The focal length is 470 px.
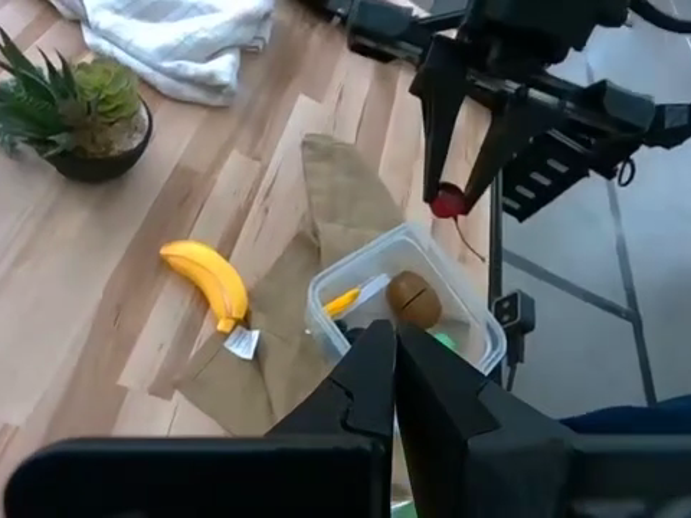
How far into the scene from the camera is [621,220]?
270.3cm

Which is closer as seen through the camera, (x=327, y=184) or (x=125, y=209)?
(x=125, y=209)

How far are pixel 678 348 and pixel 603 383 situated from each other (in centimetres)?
72.0

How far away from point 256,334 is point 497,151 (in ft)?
0.82

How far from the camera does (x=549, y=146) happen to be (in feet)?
2.83

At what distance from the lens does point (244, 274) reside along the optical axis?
468mm

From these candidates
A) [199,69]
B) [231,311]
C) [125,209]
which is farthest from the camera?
[199,69]

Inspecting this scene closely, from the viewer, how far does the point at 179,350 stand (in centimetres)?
40.7

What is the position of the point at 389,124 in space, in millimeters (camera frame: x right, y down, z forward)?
(65, -197, 684)

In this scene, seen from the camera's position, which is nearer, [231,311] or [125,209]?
[231,311]

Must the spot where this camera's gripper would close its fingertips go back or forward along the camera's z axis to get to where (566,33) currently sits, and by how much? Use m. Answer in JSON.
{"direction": "forward", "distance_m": 0.158}

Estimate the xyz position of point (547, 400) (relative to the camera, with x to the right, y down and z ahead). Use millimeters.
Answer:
(787, 552, 1779)

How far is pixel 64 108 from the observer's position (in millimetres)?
355

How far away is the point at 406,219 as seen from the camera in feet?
1.95

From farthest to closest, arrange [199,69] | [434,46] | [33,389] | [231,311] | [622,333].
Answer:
1. [622,333]
2. [199,69]
3. [231,311]
4. [33,389]
5. [434,46]

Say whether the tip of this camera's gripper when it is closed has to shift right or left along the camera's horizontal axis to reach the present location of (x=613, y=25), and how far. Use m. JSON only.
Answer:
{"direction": "right", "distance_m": 0.144}

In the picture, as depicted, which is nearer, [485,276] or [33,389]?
[33,389]

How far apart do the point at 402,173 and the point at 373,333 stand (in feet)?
1.87

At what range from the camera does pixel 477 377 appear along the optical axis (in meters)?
0.07

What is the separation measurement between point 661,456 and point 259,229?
1.589 ft

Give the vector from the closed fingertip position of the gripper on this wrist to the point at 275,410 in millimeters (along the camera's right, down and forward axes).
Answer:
(-74, 113, 298)

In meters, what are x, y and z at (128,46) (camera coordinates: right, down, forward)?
(-0.236, -0.231, 0.512)

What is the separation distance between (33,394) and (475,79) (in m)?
0.38

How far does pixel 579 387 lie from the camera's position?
1.89 m

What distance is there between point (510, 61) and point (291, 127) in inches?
14.30

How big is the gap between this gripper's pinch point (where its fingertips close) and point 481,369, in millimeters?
387

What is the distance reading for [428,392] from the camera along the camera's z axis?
0.241 feet
